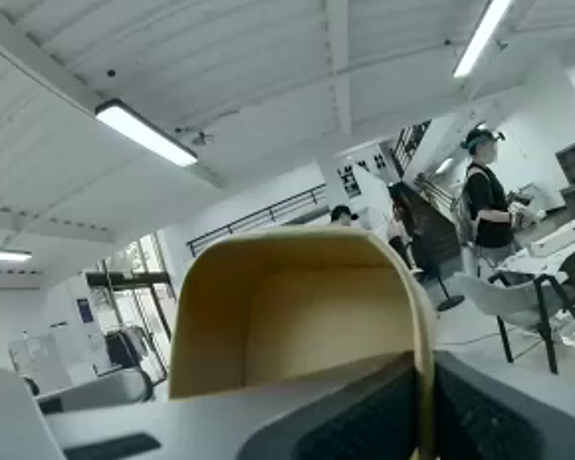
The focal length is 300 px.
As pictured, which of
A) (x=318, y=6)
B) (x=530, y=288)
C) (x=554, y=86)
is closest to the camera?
(x=530, y=288)

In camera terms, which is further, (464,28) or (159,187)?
(159,187)

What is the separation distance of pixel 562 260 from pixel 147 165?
389.0 centimetres

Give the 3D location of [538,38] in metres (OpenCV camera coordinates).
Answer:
(3.153, -2.708, 2.545)

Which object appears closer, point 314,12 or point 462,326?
point 314,12

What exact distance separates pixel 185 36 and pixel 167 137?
2.683ft

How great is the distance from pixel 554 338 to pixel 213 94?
3441 mm

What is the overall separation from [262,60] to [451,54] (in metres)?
2.31

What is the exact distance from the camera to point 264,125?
11.835ft

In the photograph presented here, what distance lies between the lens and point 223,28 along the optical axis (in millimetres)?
2066

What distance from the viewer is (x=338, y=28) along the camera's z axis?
2.11 m

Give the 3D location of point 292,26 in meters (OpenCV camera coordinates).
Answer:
(-0.079, -1.610, 2.189)

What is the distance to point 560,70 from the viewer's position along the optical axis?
265.2cm

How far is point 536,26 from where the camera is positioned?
2357 millimetres

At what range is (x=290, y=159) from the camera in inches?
171.12

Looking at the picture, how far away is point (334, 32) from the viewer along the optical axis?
7.174ft

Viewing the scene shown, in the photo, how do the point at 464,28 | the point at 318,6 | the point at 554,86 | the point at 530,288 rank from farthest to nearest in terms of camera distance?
the point at 554,86, the point at 464,28, the point at 318,6, the point at 530,288

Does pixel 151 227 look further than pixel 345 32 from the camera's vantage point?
Yes

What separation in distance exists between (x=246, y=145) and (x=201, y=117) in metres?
0.92

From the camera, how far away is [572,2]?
1872mm

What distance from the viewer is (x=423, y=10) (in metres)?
2.16

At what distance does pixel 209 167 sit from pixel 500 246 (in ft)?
11.93

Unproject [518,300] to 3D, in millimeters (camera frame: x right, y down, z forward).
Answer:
(994, 354, 1044)
